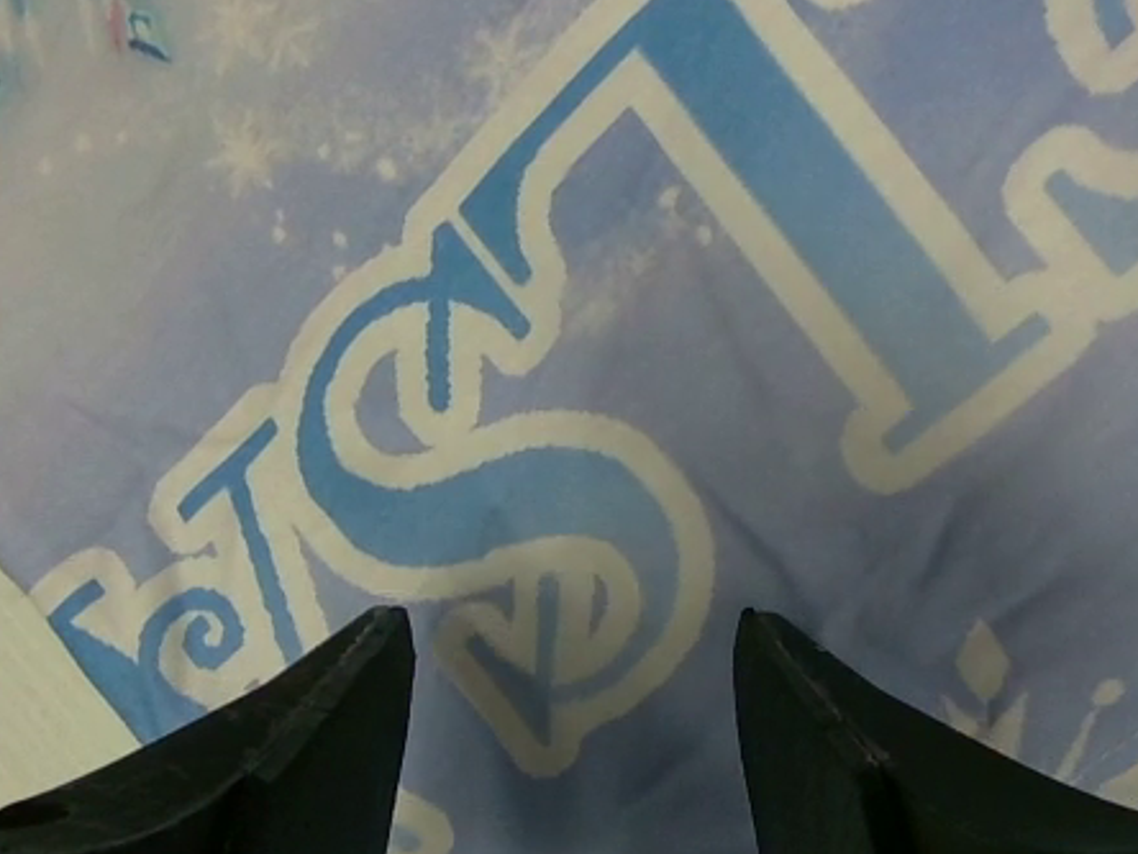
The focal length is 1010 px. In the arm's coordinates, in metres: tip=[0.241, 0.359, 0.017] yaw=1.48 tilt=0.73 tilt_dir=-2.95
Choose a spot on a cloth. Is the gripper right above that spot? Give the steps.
Cloth: pixel (572, 267)
Where the gripper would land: (576, 620)
Gap right in the picture: about 0.000 m
Gap up in the picture: about 0.052 m
Picture right, in the arm's axes = (cos(yaw), sin(yaw)) = (cos(1.48), sin(1.48)) = (0.091, 0.996)
Picture up, in the arm's axes = (-sin(yaw), cos(yaw)) = (-0.996, 0.091)
Move = gap right * picture right + gap up * picture up = 0.000 * (0.091, 0.996) + 0.052 * (-0.996, 0.091) = (-0.052, 0.005) m
Target = tip + move = (0.241, 0.359) + (-0.052, 0.005) = (0.189, 0.364) m
Distance to move = sqrt((-0.052)^2 + 0.005^2) = 0.052 m
Lined up (within 0.02 m)? 0.052 >= 0.02, so no
